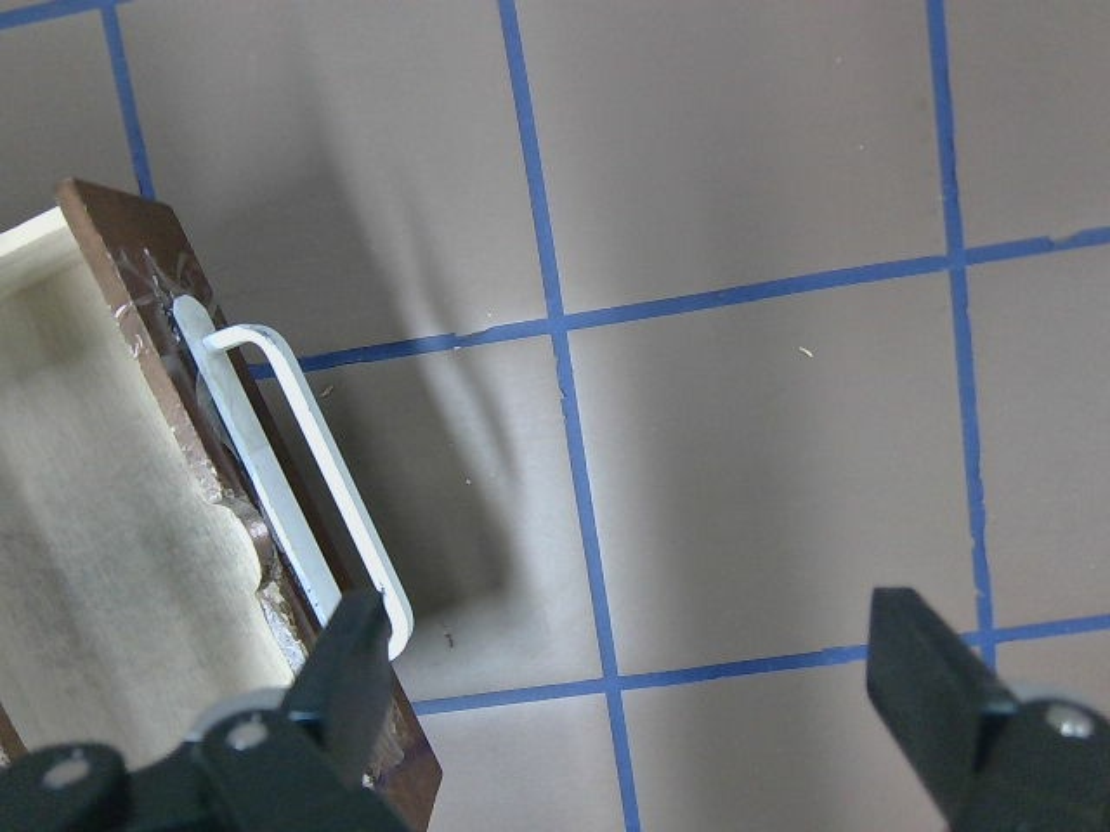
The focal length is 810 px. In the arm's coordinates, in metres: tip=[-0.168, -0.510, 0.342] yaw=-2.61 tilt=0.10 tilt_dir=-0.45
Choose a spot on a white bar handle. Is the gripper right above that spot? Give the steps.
White bar handle: pixel (210, 342)
Spot straight below the gripper: (630, 405)
Error right in the picture ≈ -0.182 m
Error up in the picture ≈ 0.047 m
Picture right, in the arm's axes = (cos(yaw), sin(yaw)) = (cos(-2.61), sin(-2.61)) = (-0.862, -0.507)
Picture up, in the arm's axes = (-sin(yaw), cos(yaw)) = (0.507, -0.862)
Move = error right × picture right + error up × picture up = -0.182 × (-0.862, -0.507) + 0.047 × (0.507, -0.862) = (0.181, 0.052) m
Goal = tip + move = (-0.168, -0.510) + (0.181, 0.052) = (0.013, -0.458) m
Distance to move = √(0.181² + 0.052²) = 0.188 m
Lined up (within 0.02 m)? 0.188 ≥ 0.02, so no
